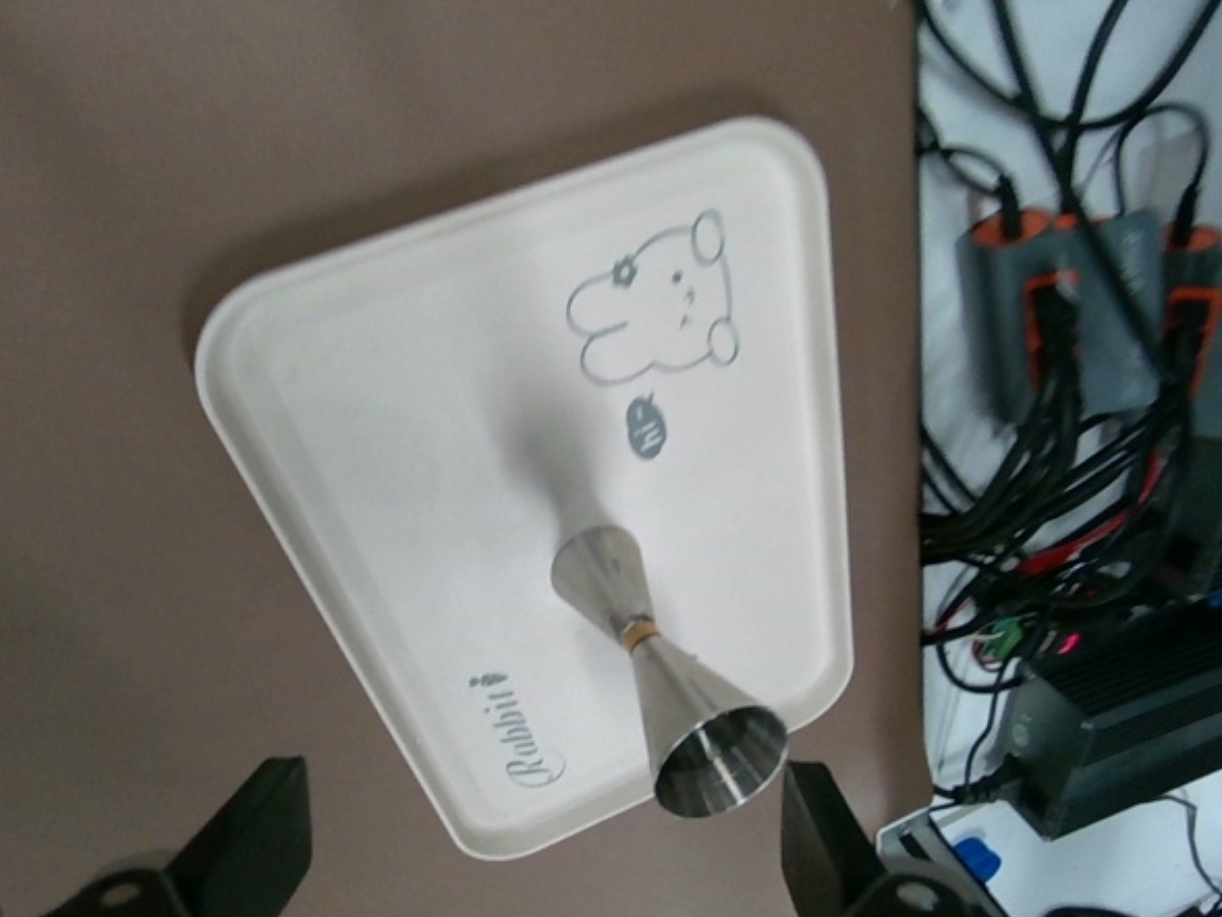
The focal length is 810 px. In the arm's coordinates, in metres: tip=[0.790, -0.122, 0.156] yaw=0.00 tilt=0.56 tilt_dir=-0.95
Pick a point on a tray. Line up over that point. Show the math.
Tray: at (384, 413)
Where the gripper would land: (416, 470)
Error right in the image ≈ -0.008 m
Error up in the image ≈ 0.024 m
Image right, in the arm's axes = (cos(yaw), sin(yaw)) = (cos(0.00), sin(0.00)) = (1.000, 0.000)
Image up, in the arm's axes = (-sin(yaw), cos(yaw)) = (0.000, 1.000)
Move = error right × image right + error up × image up = -0.008 × (1.000, 0.000) + 0.024 × (0.000, 1.000) = (-0.008, 0.024) m
Target = tip + move = (0.790, -0.122) + (-0.008, 0.024) = (0.782, -0.098) m
Distance to move = √((-0.008)² + 0.024²) = 0.025 m
Lined up before moving (within 0.02 m)? 0.025 ≥ 0.02, so no
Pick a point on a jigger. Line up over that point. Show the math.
Jigger: at (662, 683)
Where the gripper would land: (416, 470)
Error right in the image ≈ 0.059 m
Error up in the image ≈ -0.047 m
Image right, in the arm's axes = (cos(yaw), sin(yaw)) = (cos(0.00), sin(0.00)) = (1.000, 0.000)
Image up, in the arm's axes = (-sin(yaw), cos(yaw)) = (0.000, 1.000)
Move = error right × image right + error up × image up = 0.059 × (1.000, 0.000) + (-0.047) × (0.000, 1.000) = (0.059, -0.047) m
Target = tip + move = (0.790, -0.122) + (0.059, -0.047) = (0.849, -0.169) m
Distance to move = √(0.059² + (-0.047)²) = 0.075 m
Lined up before moving (within 0.02 m)? 0.075 ≥ 0.02, so no
